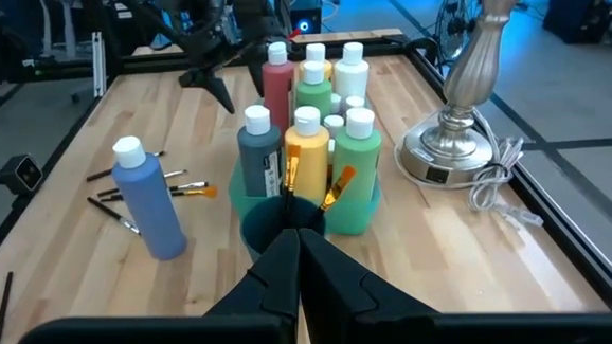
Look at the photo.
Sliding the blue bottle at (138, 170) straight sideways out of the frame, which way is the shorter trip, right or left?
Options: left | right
left
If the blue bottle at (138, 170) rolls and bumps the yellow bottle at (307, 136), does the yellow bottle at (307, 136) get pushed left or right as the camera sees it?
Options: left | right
right
